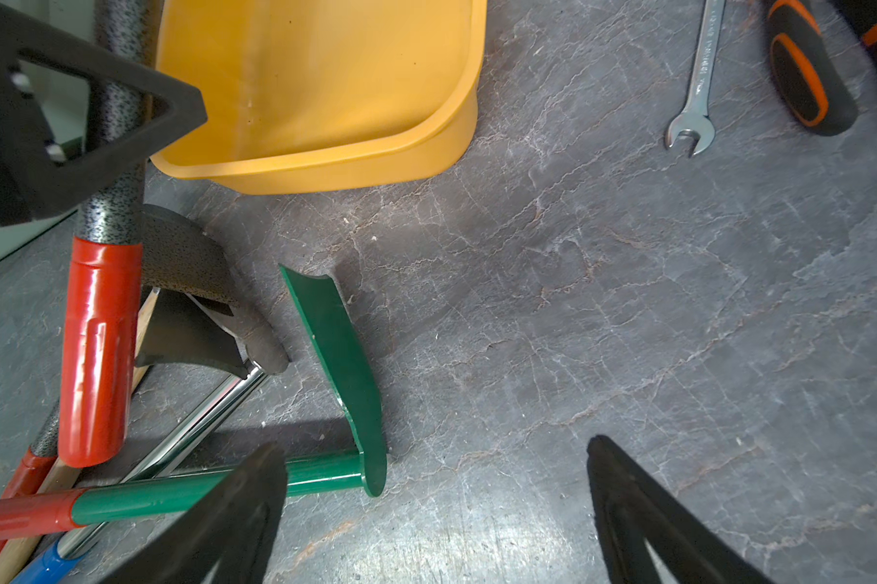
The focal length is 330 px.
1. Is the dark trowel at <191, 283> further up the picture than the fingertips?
yes
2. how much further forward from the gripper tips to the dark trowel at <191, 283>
5.7 in
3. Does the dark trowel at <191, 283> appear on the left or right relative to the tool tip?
left
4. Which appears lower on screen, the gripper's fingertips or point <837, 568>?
point <837, 568>
